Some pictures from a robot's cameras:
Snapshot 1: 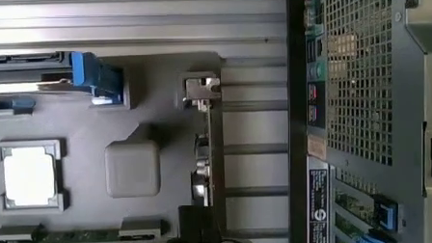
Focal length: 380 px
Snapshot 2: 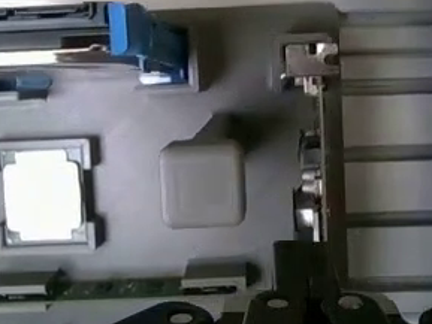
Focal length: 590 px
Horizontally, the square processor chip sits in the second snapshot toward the left.
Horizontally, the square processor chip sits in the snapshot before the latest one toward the left.
